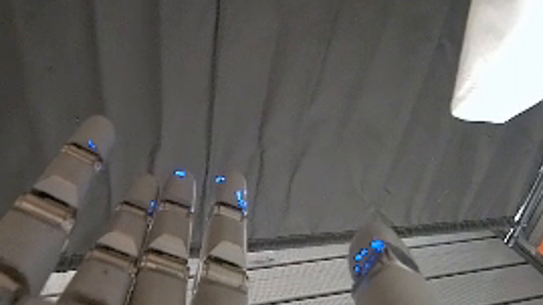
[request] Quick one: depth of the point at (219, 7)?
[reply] ~65.7 centimeters.
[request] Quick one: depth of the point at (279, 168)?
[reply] ~81.0 centimeters.
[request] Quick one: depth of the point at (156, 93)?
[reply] ~67.1 centimeters.
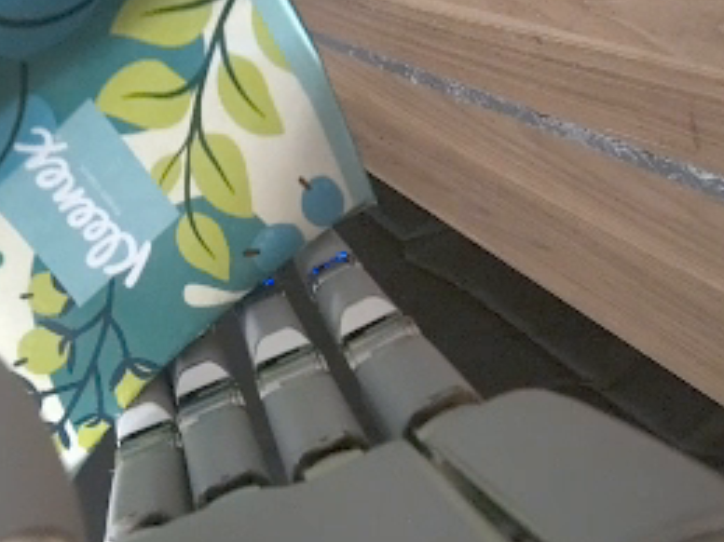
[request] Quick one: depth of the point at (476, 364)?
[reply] ~70.9 centimeters.
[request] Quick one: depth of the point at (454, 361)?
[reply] ~72.3 centimeters.
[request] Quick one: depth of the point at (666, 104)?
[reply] ~37.9 centimeters.
